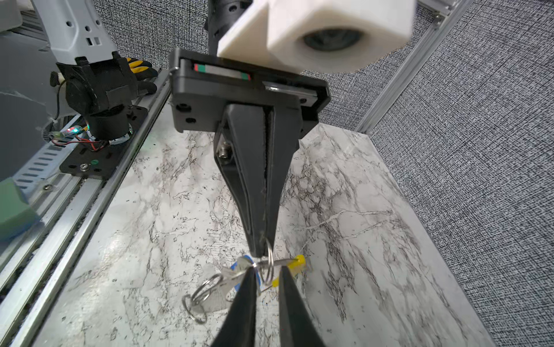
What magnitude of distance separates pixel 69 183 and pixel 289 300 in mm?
407

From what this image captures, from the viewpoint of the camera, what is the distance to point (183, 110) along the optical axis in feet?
0.36

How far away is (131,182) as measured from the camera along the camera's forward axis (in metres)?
0.34

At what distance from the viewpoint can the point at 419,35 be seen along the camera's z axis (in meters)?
0.60

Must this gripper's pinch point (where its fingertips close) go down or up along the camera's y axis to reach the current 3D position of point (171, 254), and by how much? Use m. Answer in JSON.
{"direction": "down", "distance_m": 0.074}

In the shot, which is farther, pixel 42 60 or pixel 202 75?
pixel 42 60

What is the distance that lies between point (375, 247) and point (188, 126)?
448 mm

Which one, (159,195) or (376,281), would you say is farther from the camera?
(376,281)

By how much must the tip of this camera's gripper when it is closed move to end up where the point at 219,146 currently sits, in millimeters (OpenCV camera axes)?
(-34, -64, 45)

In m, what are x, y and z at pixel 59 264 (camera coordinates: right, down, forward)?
(-0.267, 0.117, 0.247)

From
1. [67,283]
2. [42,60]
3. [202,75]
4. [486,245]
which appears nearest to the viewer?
[202,75]

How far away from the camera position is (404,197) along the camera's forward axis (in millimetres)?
569

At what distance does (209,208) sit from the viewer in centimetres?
35.9

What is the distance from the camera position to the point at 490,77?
463 millimetres

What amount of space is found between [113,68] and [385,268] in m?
0.59

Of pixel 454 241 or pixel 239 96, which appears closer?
pixel 239 96

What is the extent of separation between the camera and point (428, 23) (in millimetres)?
584

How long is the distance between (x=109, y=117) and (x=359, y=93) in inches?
29.35

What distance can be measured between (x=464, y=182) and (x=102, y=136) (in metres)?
0.81

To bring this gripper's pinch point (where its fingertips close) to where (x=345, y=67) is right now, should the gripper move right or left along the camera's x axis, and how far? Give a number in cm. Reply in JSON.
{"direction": "right", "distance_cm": 2.8}

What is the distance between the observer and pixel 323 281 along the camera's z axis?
337mm

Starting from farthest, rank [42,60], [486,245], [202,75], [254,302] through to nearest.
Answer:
[42,60], [486,245], [202,75], [254,302]

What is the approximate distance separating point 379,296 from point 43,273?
500 millimetres

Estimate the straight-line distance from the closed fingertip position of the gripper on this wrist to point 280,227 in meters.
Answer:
0.29

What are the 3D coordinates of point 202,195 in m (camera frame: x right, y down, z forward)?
(-0.128, 0.051, 0.372)

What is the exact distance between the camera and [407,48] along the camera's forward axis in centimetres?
62.4

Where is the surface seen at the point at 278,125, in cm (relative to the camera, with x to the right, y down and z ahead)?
(0.5, -2.2, 11.1)
